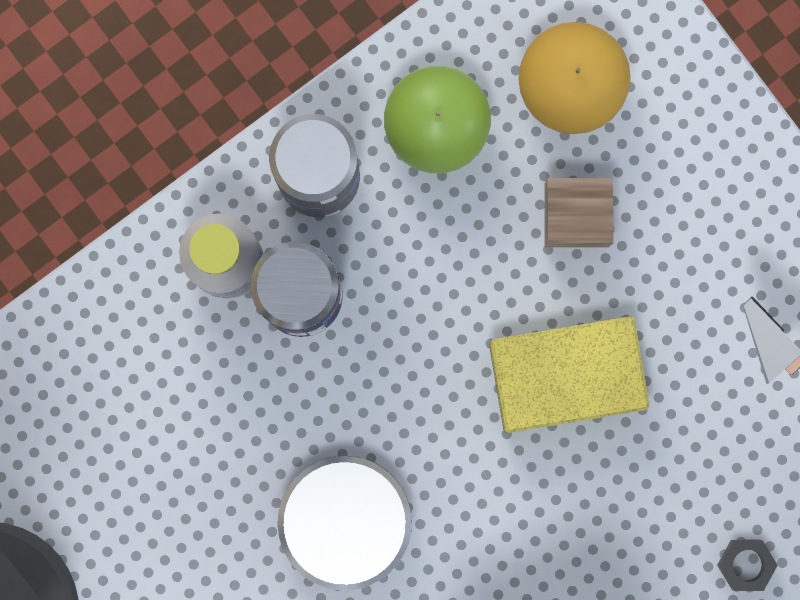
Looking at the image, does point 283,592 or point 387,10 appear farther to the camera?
point 387,10

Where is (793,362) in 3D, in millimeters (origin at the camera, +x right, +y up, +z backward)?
(238, -38, -1727)

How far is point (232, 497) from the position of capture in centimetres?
184.1

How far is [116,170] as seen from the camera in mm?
2611

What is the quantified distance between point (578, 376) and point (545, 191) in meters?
0.123

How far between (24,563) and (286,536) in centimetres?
16.6

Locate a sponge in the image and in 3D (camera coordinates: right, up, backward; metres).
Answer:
(569, 374), at (0.107, -0.047, -1.806)

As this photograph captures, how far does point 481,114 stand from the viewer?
1.801 m

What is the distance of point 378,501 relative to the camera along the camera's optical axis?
1806mm

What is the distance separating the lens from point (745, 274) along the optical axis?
6.062 feet

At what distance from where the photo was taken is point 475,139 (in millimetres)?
1800

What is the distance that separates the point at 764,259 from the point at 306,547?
350 millimetres

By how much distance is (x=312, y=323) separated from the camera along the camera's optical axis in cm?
171.5

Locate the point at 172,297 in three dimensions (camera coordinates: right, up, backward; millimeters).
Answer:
(-147, 2, -1847)

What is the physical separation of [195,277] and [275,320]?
68 millimetres

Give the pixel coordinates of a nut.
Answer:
(765,565)

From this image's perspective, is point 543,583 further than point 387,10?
No

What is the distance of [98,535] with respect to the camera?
72.43 inches
